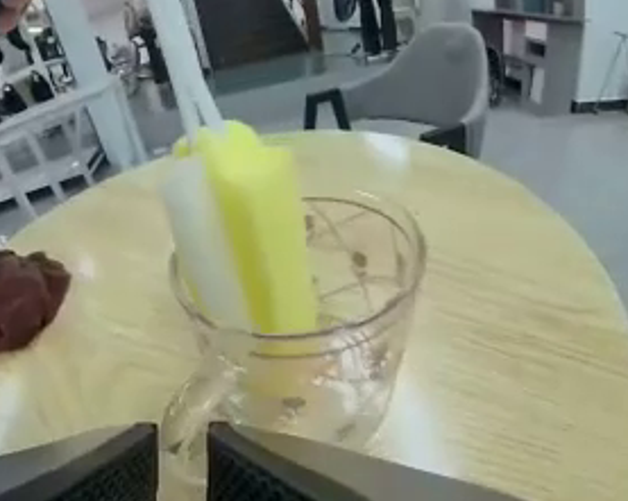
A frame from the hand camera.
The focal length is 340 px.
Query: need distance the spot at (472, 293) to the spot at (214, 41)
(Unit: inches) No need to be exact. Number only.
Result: 189
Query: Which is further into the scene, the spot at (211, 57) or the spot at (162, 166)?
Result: spot at (211, 57)
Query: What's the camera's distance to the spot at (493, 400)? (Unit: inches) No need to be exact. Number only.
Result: 6
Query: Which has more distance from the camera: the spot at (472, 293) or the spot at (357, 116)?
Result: spot at (357, 116)
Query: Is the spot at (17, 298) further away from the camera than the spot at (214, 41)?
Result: No.
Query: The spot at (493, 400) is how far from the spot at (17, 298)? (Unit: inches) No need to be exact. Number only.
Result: 12
